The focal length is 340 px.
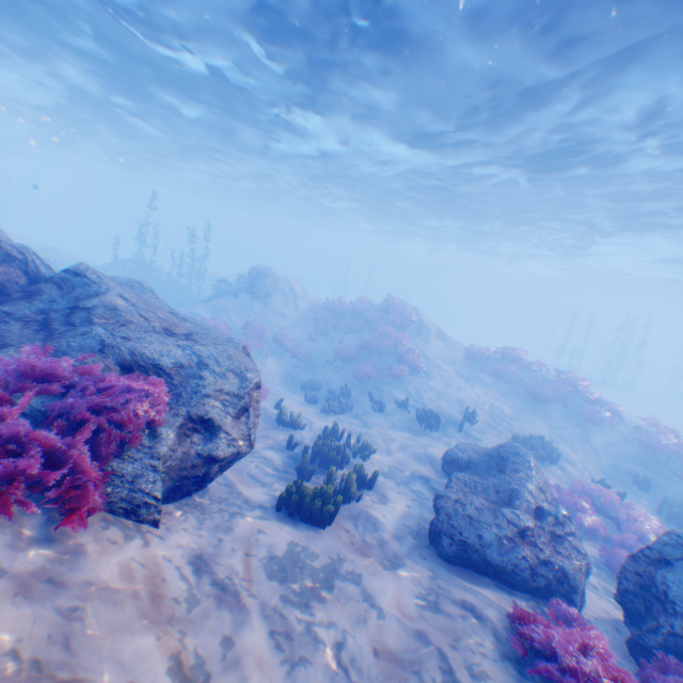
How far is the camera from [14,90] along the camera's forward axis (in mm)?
23391

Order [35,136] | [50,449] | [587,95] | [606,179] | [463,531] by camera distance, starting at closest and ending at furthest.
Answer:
[50,449] → [463,531] → [587,95] → [606,179] → [35,136]

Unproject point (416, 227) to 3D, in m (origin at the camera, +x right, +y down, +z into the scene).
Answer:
(8.72, -13.17, 39.56)

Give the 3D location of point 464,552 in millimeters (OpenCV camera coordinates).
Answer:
(2171, 3713, 6016)

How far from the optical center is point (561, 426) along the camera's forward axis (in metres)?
16.2

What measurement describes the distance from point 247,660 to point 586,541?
9859 millimetres

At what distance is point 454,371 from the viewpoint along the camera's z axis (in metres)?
19.5

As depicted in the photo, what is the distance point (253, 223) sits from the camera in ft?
237

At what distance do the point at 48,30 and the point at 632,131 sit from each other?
24.6m

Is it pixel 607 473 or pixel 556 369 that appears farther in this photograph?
pixel 556 369

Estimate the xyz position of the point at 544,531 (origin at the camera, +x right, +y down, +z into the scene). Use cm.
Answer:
(391, 367, 657)

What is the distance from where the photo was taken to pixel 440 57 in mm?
11312

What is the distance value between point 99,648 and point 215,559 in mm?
1936

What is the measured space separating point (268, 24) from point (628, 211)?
2229cm

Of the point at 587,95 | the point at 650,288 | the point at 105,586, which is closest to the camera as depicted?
the point at 105,586

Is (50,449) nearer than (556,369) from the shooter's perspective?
Yes

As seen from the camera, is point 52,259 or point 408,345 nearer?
point 408,345

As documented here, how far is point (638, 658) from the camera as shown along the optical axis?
4523mm

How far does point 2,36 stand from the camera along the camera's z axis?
16.4 metres

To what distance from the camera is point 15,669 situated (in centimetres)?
219

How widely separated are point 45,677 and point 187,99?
23.7 meters

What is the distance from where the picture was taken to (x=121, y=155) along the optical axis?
35.9 metres

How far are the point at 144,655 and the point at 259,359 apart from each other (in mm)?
16419
